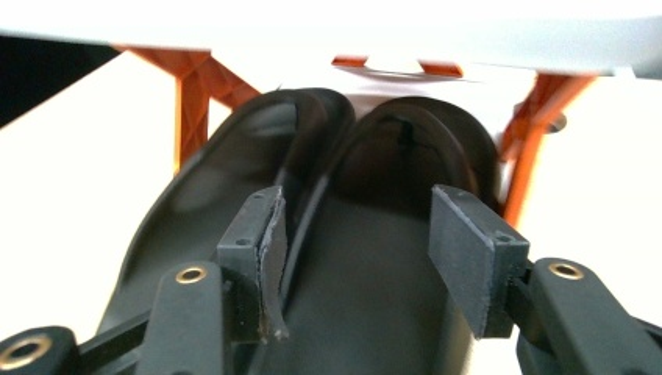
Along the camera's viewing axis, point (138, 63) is 469 mm out.
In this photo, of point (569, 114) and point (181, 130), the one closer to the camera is point (181, 130).
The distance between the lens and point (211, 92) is 277 mm.
